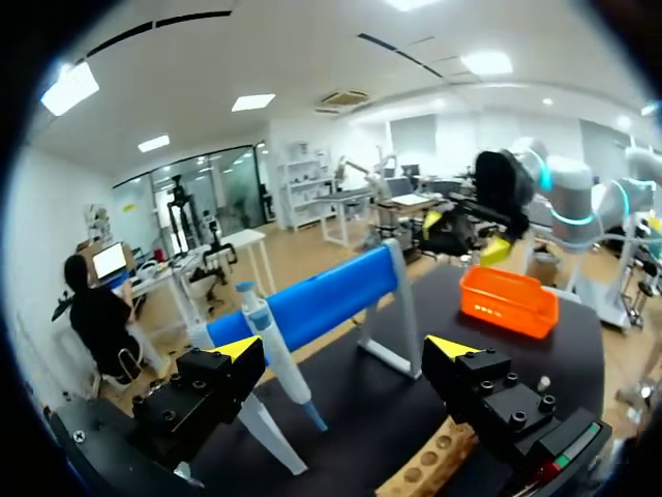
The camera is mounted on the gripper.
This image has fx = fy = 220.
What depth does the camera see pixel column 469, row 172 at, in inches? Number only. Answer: 146.6
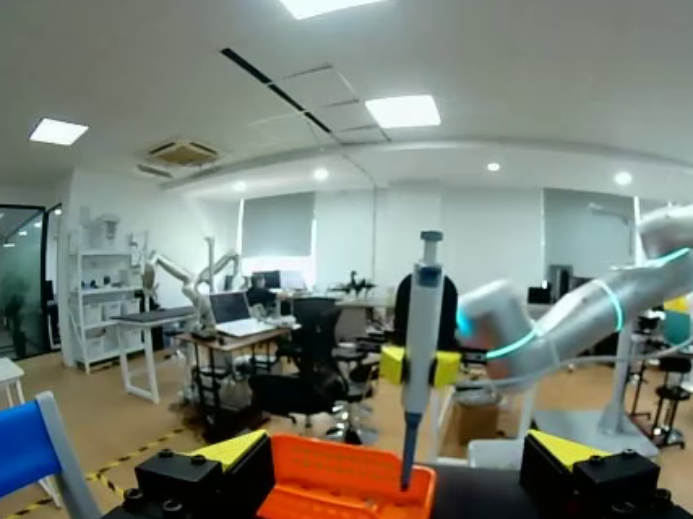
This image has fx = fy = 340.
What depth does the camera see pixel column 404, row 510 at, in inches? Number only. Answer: 17.2
